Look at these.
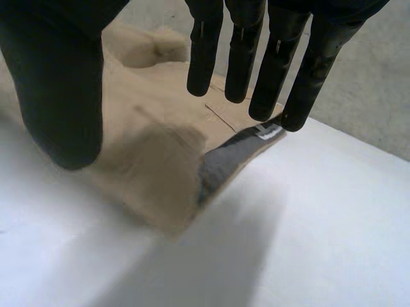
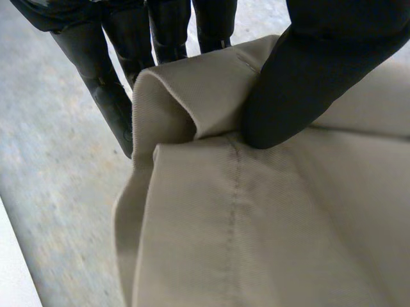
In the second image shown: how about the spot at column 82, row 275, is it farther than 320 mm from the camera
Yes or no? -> yes
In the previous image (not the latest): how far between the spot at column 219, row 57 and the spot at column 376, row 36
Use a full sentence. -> The direct distance between the spot at column 219, row 57 and the spot at column 376, row 36 works out to 351 mm.
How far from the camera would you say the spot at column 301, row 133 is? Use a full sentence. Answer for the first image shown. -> Looking through the camera, the spot at column 301, row 133 is about 510 mm away.
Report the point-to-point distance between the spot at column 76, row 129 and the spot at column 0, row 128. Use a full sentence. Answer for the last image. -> The spot at column 0, row 128 lies at a distance from the spot at column 76, row 129 of about 234 mm.
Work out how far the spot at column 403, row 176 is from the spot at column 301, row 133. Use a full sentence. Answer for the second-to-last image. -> The vector from the spot at column 403, row 176 to the spot at column 301, row 133 has a length of 210 mm.
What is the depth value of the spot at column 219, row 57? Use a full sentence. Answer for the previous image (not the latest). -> The spot at column 219, row 57 lies at roughly 676 mm from the camera.
